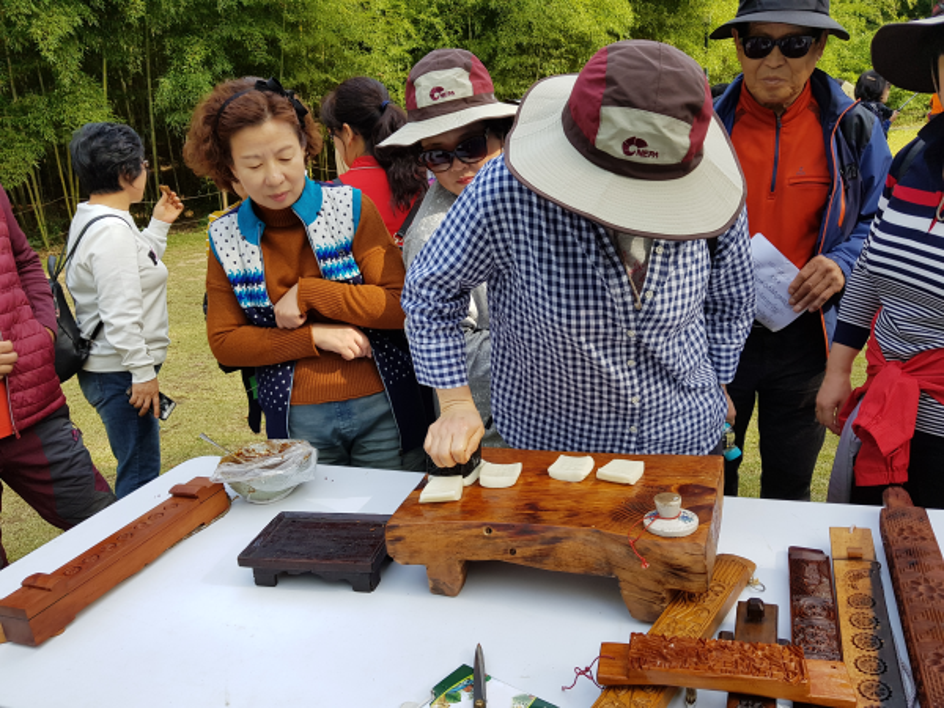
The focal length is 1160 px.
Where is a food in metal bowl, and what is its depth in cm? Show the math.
Position in the image: (268, 469)
Edge pixels: (211, 479), (317, 460)
Apparent size = √((317 - 211)² + (479 - 460)²) = 108 px
True size ≈ 20.2 cm
Depth = focal length × true size / apparent size = 1160 × 20.2 / 108 = 217.0 cm
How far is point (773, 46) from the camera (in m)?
2.451
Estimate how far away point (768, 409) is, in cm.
271.3
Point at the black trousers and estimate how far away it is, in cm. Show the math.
Position in the image: (781, 406)
Edge pixels: (773, 497), (787, 326)
Apparent size = √((787 - 773)² + (497 - 326)²) = 172 px
True size ≈ 39.5 cm
Depth = focal length × true size / apparent size = 1160 × 39.5 / 172 = 266.4 cm
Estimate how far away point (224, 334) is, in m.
2.316
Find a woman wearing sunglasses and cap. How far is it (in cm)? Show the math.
Position in the image: (453, 162)
Edge pixels: (444, 49), (488, 446)
Apparent size = √((488 - 444)² + (446 - 49)²) = 399 px
True size ≈ 81.5 cm
Depth = focal length × true size / apparent size = 1160 × 81.5 / 399 = 236.9 cm
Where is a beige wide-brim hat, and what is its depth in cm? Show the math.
Position in the image: (615, 191)
Edge pixels: (508, 134), (738, 213)
Apparent size = √((738 - 508)² + (213 - 134)²) = 243 px
True size ≈ 36.9 cm
Depth = focal length × true size / apparent size = 1160 × 36.9 / 243 = 176.1 cm
